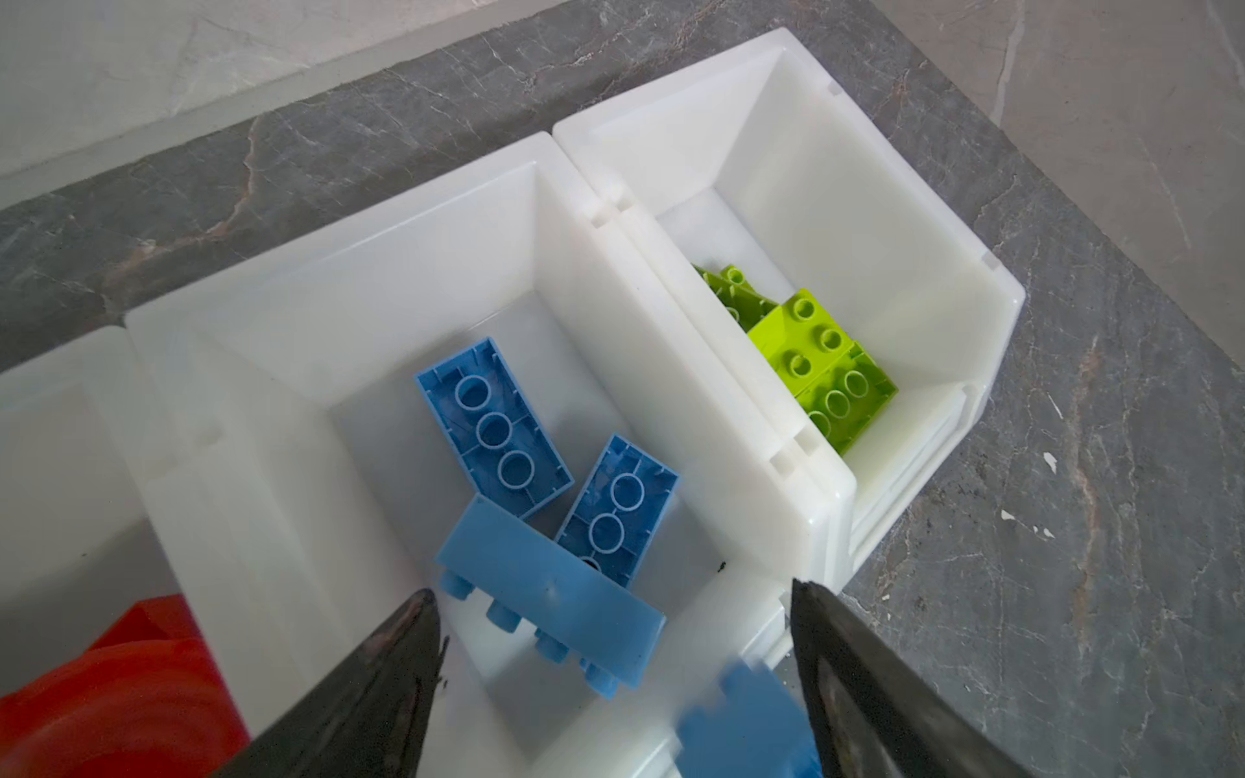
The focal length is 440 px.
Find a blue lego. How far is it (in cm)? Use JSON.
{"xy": [512, 463], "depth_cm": 16.3}
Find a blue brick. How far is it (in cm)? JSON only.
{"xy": [611, 522], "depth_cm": 16.2}
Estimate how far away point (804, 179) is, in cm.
20.4
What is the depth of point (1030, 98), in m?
0.346
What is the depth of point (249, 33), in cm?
21.8
